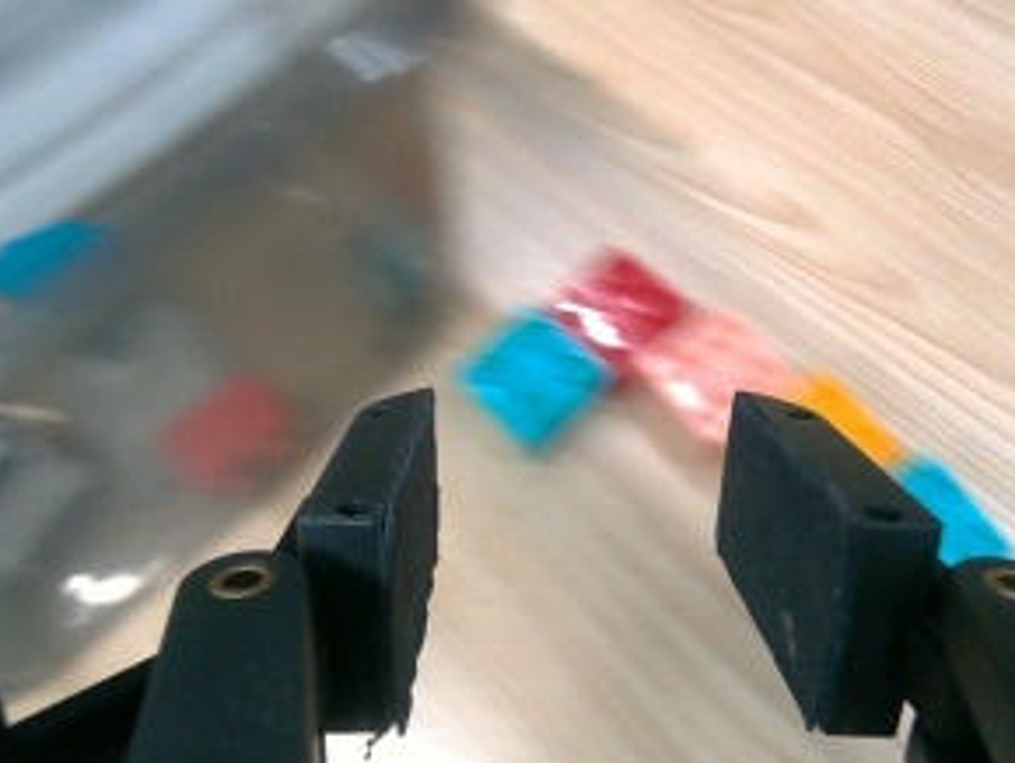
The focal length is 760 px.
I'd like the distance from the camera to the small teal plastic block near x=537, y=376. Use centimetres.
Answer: The small teal plastic block near x=537, y=376 sits about 22 centimetres away.
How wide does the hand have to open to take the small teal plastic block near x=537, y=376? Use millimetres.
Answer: Around 34 millimetres, I'd say.
